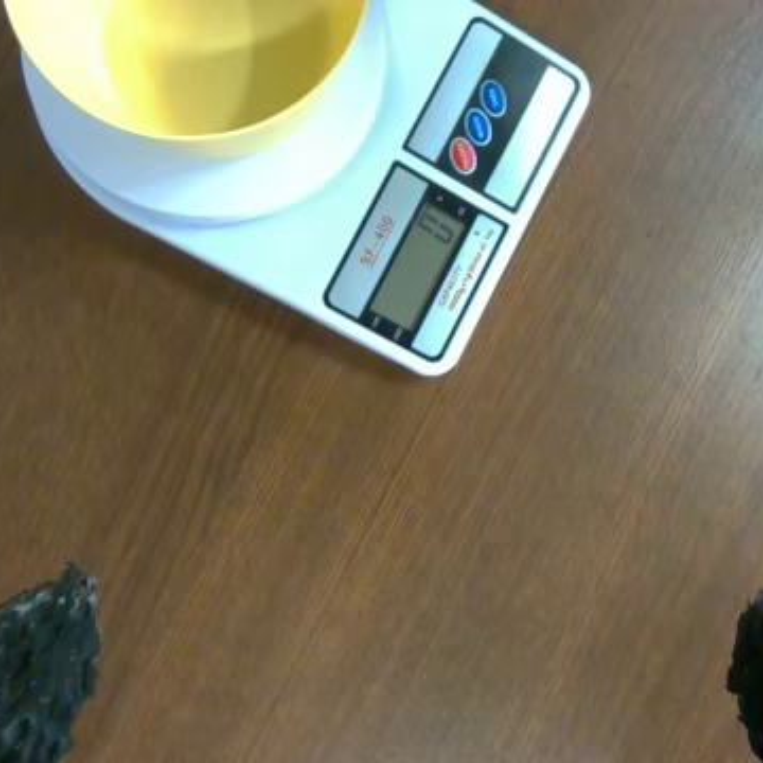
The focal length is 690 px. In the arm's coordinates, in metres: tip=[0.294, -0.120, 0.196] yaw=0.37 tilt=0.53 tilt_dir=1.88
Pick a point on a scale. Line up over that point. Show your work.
Scale: at (367, 221)
Where the gripper would land: (408, 496)
Error right in the picture ≈ -0.018 m
Error up in the picture ≈ 0.115 m
Picture right, in the arm's axes = (cos(yaw), sin(yaw)) = (cos(0.37), sin(0.37)) = (0.932, 0.362)
Picture up, in the arm's axes = (-sin(yaw), cos(yaw)) = (-0.362, 0.932)
Move = error right · picture right + error up · picture up = -0.018 · (0.932, 0.362) + 0.115 · (-0.362, 0.932) = (-0.058, 0.101) m
New position = tip + move = (0.294, -0.120) + (-0.058, 0.101) = (0.236, -0.019) m
Length of the move = √((-0.058)² + 0.101²) = 0.116 m
Already lined up (within 0.02 m)? 0.116 ≥ 0.02, so no
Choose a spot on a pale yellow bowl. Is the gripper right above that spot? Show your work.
Pale yellow bowl: at (202, 73)
Where the gripper would land: (408, 496)
Error right in the picture ≈ -0.082 m
Error up in the picture ≈ 0.166 m
Picture right, in the arm's axes = (cos(yaw), sin(yaw)) = (cos(0.37), sin(0.37)) = (0.932, 0.362)
Picture up, in the arm's axes = (-sin(yaw), cos(yaw)) = (-0.362, 0.932)
Move = error right · picture right + error up · picture up = -0.082 · (0.932, 0.362) + 0.166 · (-0.362, 0.932) = (-0.137, 0.125) m
New position = tip + move = (0.294, -0.120) + (-0.137, 0.125) = (0.157, 0.005) m
Length of the move = √((-0.137)² + 0.125²) = 0.185 m
Lined up (within 0.02 m)? 0.185 ≥ 0.02, so no
